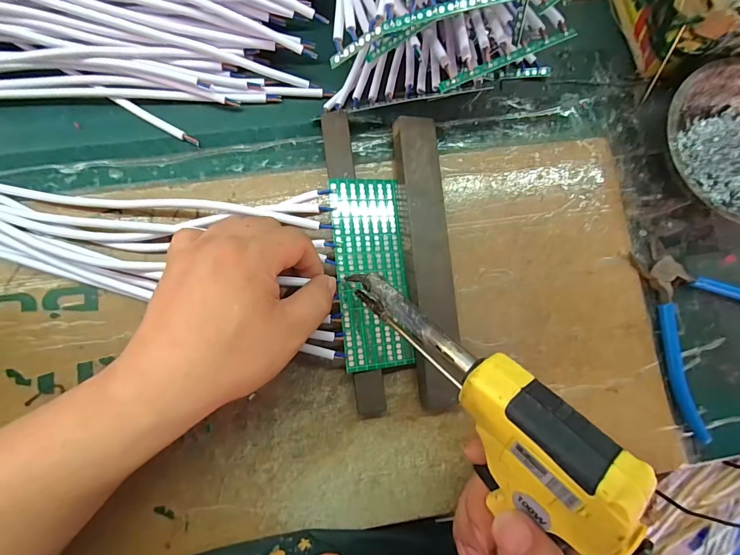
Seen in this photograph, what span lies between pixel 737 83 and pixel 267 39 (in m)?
0.37

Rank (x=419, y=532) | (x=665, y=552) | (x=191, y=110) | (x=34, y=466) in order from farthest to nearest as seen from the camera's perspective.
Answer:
(x=665, y=552)
(x=191, y=110)
(x=419, y=532)
(x=34, y=466)

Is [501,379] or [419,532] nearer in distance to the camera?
[501,379]

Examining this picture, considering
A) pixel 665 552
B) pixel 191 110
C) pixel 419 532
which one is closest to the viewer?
pixel 419 532

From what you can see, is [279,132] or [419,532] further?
[279,132]

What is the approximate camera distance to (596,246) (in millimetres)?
311

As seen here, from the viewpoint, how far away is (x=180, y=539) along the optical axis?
0.863 feet

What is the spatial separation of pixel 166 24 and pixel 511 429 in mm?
347

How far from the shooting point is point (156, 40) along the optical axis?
293 millimetres

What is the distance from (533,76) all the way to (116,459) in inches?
14.98

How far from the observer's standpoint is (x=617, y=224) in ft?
1.04

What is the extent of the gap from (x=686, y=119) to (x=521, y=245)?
17.9 centimetres

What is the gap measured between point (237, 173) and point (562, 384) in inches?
11.48

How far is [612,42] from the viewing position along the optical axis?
344mm

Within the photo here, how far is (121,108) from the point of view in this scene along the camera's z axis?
11.93 inches

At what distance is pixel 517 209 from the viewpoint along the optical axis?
31.0 cm

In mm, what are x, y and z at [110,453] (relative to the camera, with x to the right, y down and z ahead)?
(-116, 79, 178)

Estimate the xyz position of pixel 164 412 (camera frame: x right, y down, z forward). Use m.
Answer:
(-0.097, 0.064, 0.187)

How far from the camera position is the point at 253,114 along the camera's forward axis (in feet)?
1.02

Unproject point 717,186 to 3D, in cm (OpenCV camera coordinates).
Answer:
(28.2, -7.4, 32.2)

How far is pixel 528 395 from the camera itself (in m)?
0.18

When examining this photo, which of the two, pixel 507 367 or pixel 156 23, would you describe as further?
pixel 156 23

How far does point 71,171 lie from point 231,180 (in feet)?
0.39
